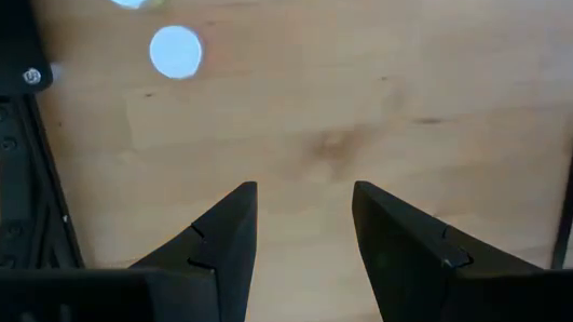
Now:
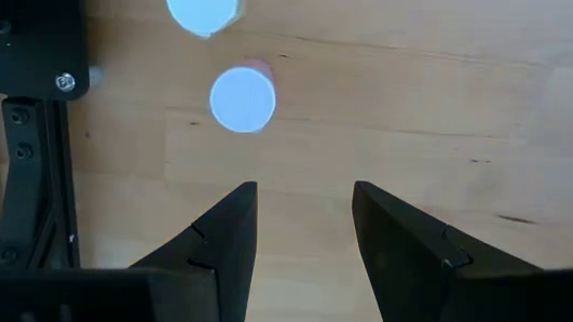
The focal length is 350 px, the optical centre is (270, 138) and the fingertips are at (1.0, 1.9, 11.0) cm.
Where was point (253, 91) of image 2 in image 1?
[183, 42]
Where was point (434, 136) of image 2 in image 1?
[346, 65]
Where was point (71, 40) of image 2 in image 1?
[29, 38]
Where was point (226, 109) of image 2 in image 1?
[165, 61]
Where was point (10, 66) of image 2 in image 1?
out of view
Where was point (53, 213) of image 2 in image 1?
[44, 195]
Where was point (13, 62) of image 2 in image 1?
out of view
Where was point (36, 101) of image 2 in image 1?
[10, 97]
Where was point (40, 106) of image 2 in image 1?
[14, 102]
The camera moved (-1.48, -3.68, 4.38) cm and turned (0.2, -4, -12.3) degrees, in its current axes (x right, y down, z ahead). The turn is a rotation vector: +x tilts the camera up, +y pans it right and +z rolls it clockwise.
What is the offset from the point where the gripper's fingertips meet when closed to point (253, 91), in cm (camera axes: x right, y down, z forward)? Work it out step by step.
In image 1: (183, 42)
Lens distortion: small
With the camera's turn undone = (183, 42) rotated by (-0.2, 4, 12.3) degrees = (230, 31)
Parallax in y = 31 - 91 = -60 px
Pixels from centre = 31 - 138 = -107 px
Depth = (focal length * move down - pixels from centre * move ahead) / parallax = (350 * (-3.68) - (-107) * 4.38) / (-60) = (-1288 - (-468.66)) / (-60) = -819.34 / (-60) = 13.7 cm
Right of the camera = (x - centre x) * depth / focal length = (253 - 270) * 13.7 / 350 = -0.7 cm
Down from the camera = (y - centre y) * depth / focal length = (91 - 138) * 13.7 / 350 = -1.8 cm
From the fingertips = (right, down, depth) - fingertips = (-0.7, -1.8, 13.7) - (1.0, 1.9, 11.0) = (-1.7, -3.7, 2.7) cm
If I closed now, would that point be between the fingertips? no
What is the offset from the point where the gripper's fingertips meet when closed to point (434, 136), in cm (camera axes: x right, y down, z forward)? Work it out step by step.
In image 1: (346, 65)
Lens distortion: small
With the camera's turn undone = (346, 65) rotated by (-0.2, 4, 12.3) degrees = (386, 86)
Parallax in y = 86 - 136 = -50 px
Pixels from centre = 86 - 138 = -52 px
Depth = (focal length * move down - pixels from centre * move ahead) / parallax = (350 * (-3.68) - (-52) * 4.38) / (-50) = (-1288 - (-227.76)) / (-50) = -1060.24 / (-50) = 21.2 cm
Right of the camera = (x - centre x) * depth / focal length = (434 - 270) * 21.2 / 350 = 9.9 cm
Down from the camera = (y - centre y) * depth / focal length = (136 - 138) * 21.2 / 350 = -0.1 cm
From the fingertips = (right, down, depth) - fingertips = (9.9, -0.1, 21.2) - (1.0, 1.9, 11.0) = (8.9, -2.0, 10.2) cm
If I closed now, would that point be between the fingertips? no
